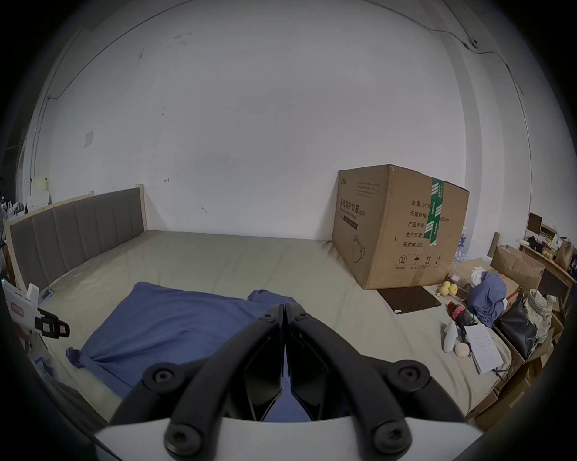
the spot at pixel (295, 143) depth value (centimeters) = 102
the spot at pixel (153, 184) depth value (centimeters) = 105
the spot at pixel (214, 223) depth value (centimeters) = 116
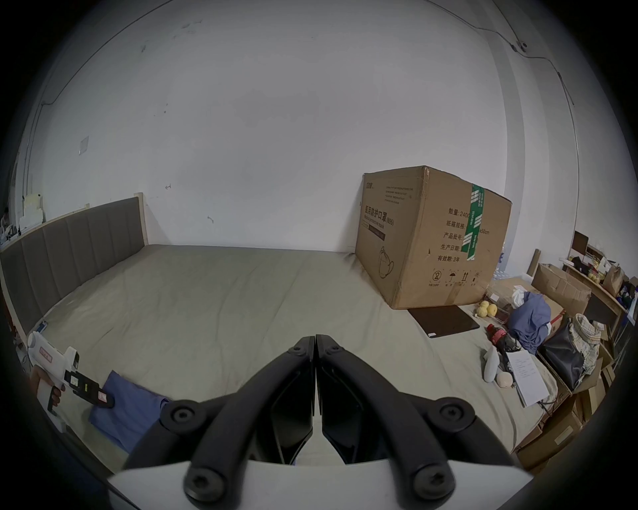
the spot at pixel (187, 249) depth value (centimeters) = 97
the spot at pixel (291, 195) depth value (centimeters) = 104
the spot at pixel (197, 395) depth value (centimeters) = 26
